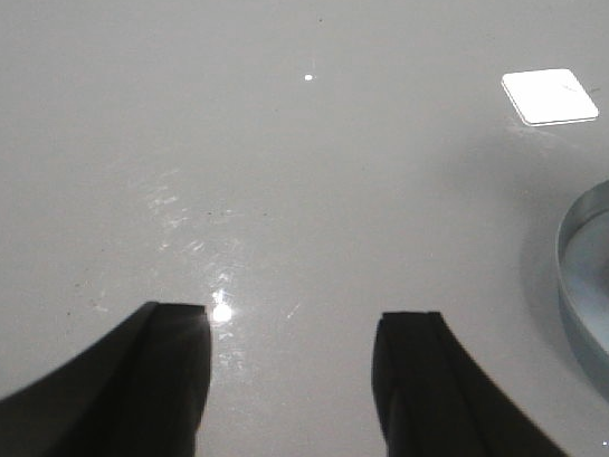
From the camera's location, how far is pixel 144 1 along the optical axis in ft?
1.888

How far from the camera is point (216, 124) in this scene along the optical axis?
453 millimetres

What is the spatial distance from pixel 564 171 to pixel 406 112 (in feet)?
0.429

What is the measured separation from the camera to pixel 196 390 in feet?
0.338

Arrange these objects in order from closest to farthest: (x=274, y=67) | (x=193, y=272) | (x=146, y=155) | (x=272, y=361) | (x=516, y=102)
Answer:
(x=272, y=361) < (x=193, y=272) < (x=146, y=155) < (x=516, y=102) < (x=274, y=67)

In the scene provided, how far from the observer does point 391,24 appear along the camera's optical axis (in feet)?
1.782

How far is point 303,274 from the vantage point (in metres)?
0.360

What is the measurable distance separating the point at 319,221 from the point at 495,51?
26.3 centimetres

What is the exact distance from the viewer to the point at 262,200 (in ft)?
1.312

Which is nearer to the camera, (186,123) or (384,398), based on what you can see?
(384,398)

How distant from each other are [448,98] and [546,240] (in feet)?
0.519

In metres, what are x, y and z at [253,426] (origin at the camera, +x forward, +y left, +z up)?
(0.299, 0.028, -0.107)

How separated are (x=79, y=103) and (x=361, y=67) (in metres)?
0.250

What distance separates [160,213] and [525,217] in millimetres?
259

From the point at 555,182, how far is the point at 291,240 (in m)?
0.202

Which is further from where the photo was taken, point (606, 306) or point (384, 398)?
point (606, 306)

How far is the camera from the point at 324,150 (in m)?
0.433

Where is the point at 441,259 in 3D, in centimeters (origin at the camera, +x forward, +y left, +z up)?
(36.6, -9.1, -2.1)

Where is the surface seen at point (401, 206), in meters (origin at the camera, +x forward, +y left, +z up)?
(0.395, -0.070, 0.016)

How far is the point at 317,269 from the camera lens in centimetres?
36.2

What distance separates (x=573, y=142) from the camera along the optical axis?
43.5cm

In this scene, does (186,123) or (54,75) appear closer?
(186,123)

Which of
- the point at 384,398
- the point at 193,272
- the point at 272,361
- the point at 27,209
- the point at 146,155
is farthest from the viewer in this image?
the point at 146,155
